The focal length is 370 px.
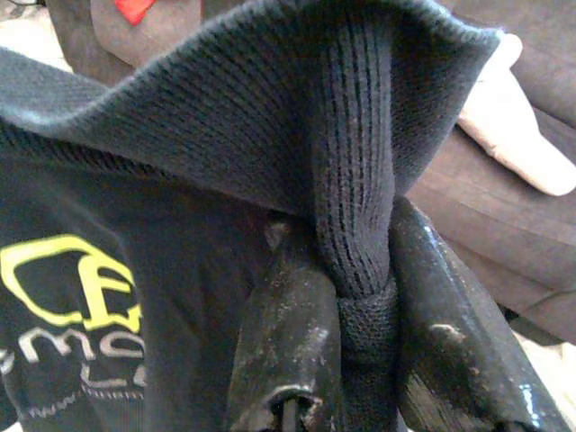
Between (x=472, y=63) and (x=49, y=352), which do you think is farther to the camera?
(x=49, y=352)

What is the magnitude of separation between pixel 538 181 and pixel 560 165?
0.041 m

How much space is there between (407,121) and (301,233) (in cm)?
2.8

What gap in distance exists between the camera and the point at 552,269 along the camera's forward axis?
0.687 m

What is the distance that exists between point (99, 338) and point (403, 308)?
19.4 centimetres

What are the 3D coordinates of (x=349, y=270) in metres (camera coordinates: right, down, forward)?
(0.010, 0.009, 0.061)

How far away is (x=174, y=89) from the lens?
0.056 metres

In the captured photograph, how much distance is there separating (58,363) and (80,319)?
4.5 cm

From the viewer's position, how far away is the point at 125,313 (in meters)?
0.185

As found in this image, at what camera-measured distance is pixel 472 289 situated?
60 millimetres

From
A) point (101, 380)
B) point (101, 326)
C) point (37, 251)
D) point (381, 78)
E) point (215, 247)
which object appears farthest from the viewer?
point (101, 380)

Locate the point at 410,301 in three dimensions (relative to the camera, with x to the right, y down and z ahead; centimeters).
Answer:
(2.0, 1.5, 6.0)

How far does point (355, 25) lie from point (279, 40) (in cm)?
1.1

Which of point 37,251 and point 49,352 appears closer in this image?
point 37,251

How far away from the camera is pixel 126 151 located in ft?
0.209

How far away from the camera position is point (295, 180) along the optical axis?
68 millimetres

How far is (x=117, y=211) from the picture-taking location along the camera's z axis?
113 millimetres

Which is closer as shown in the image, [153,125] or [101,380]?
[153,125]

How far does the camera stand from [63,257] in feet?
0.540

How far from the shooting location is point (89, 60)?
3.230ft

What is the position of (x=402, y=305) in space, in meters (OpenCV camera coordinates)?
(0.019, 0.016, 0.062)

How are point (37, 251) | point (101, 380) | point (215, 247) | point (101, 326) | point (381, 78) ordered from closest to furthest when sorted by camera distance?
point (381, 78) → point (215, 247) → point (37, 251) → point (101, 326) → point (101, 380)

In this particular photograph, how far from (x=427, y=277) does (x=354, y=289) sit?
12 millimetres
